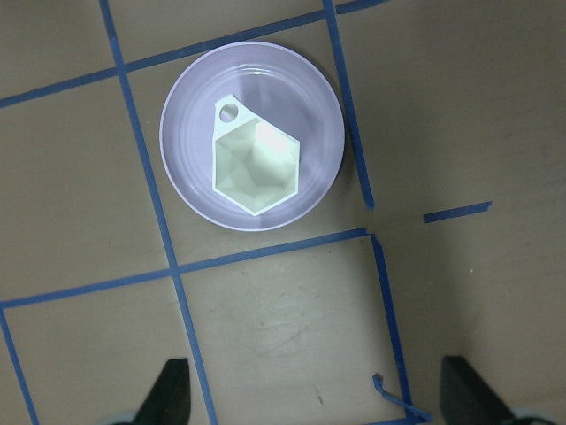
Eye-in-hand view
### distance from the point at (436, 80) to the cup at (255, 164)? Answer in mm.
It comes to 212 millimetres.

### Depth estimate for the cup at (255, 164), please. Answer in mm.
Close to 432 millimetres.

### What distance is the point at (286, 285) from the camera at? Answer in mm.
Maybe 482 millimetres.

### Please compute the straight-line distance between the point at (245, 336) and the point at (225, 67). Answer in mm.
Just about 312 millimetres.

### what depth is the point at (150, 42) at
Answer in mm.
It's 454 millimetres away.

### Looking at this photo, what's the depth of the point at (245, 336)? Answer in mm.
Looks like 496 millimetres.

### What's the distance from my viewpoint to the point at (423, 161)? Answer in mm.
448 millimetres or so.

